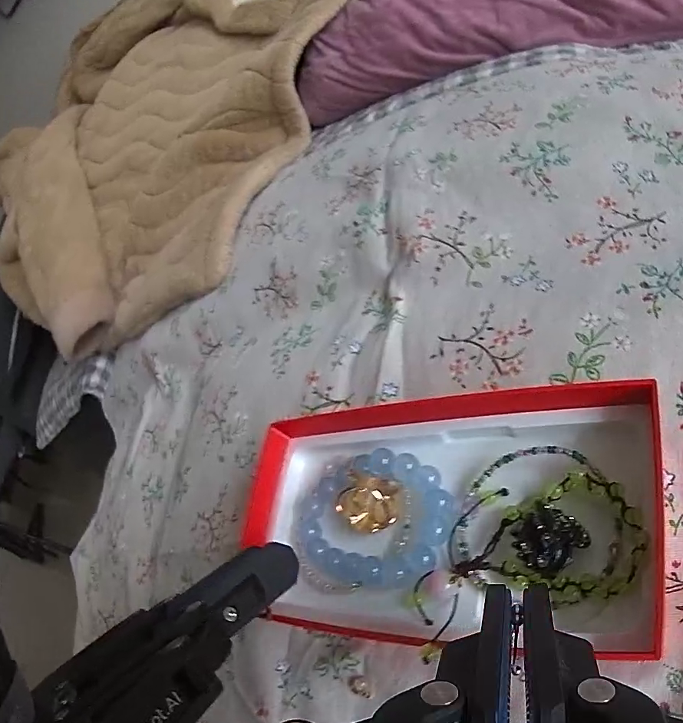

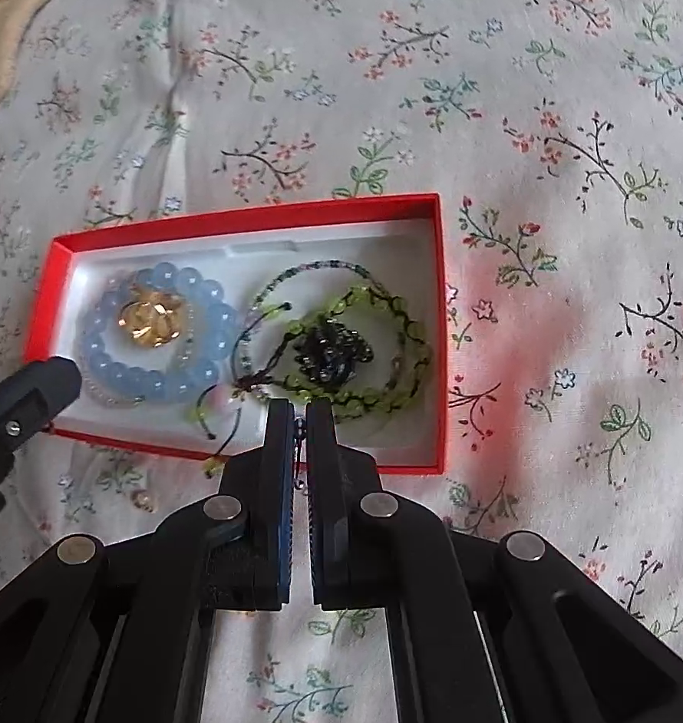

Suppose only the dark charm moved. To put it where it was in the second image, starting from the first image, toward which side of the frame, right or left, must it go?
Left.

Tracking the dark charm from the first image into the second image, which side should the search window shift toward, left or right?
Left.

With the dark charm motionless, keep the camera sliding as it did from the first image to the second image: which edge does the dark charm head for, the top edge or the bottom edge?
The top edge.

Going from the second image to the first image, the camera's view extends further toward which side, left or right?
Left.

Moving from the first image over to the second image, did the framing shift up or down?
Down.

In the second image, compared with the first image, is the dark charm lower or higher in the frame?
Higher.

